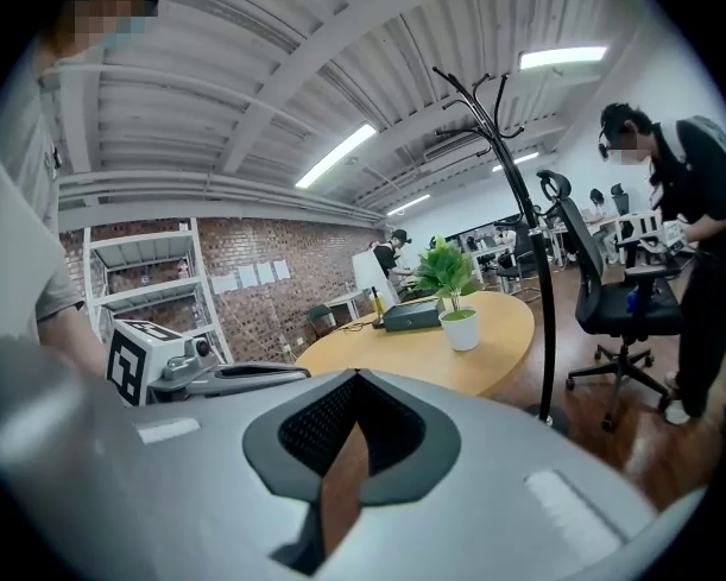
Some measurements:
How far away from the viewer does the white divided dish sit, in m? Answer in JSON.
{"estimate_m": null}
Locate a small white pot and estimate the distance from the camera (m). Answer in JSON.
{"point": [460, 330], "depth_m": 0.42}
